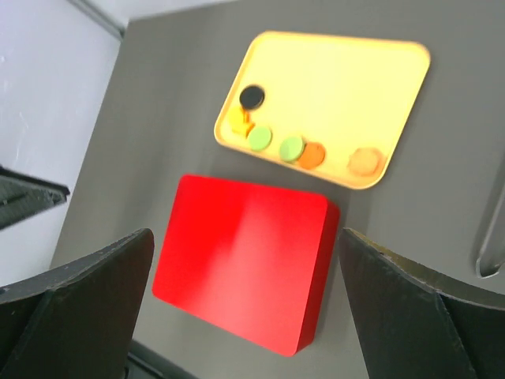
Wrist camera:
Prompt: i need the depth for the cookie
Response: ~20.3 inches

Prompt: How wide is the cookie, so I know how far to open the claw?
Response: ~1.7 inches

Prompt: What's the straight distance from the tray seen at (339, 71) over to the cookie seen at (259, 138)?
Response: ~6.4 inches

